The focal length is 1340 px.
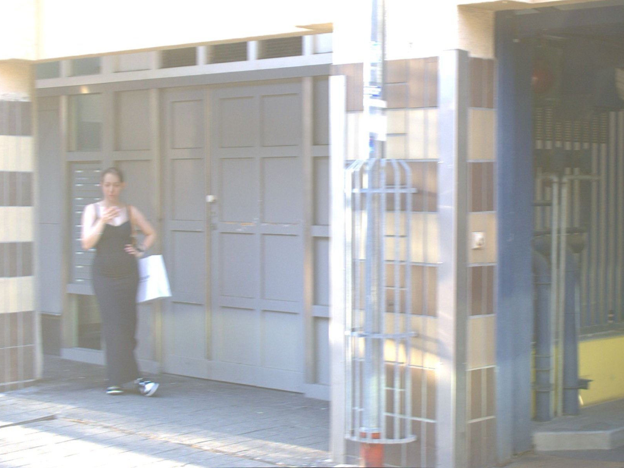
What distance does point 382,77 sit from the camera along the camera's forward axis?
6.45 metres

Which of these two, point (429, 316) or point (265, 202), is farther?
point (265, 202)

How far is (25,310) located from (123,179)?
1.19m

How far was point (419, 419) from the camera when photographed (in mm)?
6566

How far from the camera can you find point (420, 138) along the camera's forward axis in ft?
21.4

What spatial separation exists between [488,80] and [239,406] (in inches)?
130

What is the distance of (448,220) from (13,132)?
13.1 feet

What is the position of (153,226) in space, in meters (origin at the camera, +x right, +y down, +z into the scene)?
(-1.11, -0.05, 9.38)

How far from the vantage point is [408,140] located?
6.60 m

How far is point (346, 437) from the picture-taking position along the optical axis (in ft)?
22.9

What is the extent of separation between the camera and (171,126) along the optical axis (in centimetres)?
1008

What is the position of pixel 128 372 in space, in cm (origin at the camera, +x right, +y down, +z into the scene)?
(-125, 93, 906)

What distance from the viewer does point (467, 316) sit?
21.1 ft

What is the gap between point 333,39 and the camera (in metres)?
7.23

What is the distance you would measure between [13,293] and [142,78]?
2.03 metres

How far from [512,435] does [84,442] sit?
8.43 ft

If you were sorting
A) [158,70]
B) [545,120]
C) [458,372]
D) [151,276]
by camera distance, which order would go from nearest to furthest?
[458,372], [545,120], [151,276], [158,70]

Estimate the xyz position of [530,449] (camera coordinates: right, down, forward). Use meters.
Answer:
(1.12, 1.10, 6.85)

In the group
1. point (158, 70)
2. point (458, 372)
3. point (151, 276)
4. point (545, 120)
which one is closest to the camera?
point (458, 372)

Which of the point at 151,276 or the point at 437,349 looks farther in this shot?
the point at 151,276

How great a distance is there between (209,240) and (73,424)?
2.01 m

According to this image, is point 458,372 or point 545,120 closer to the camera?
point 458,372

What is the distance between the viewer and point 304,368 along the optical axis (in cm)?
918
